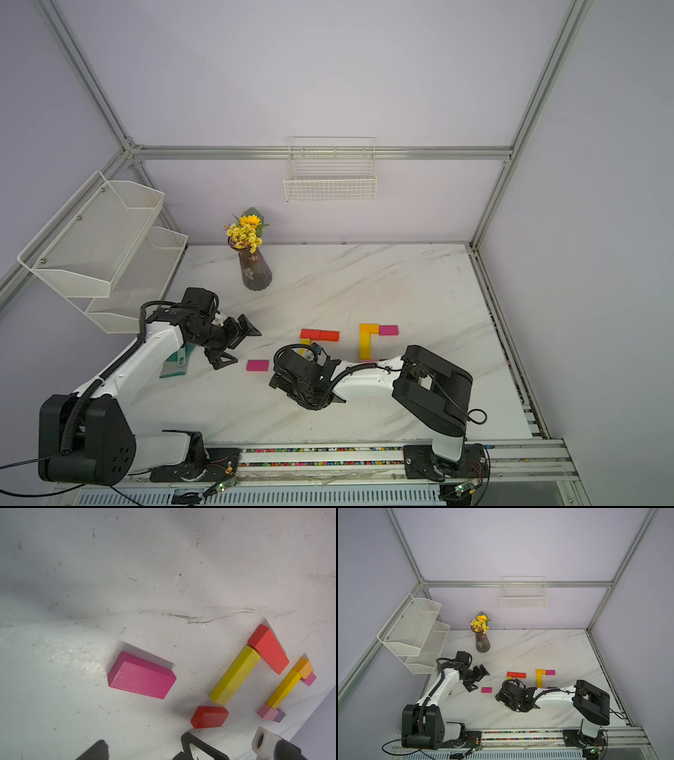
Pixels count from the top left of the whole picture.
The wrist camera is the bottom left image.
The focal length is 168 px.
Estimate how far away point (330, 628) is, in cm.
35.9
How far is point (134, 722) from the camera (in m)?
0.199
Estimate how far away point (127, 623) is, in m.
0.142
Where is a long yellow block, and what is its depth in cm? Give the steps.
Position in the image: (234, 675)
Opposite edges: (215, 702), (254, 650)
Apparent size = √((254 − 215)² + (702 − 650)²) = 65 px
Real size ≈ 8.8 cm
Distance = focal length × real size / apparent size = 168 × 8.8 / 65 = 22.7 cm
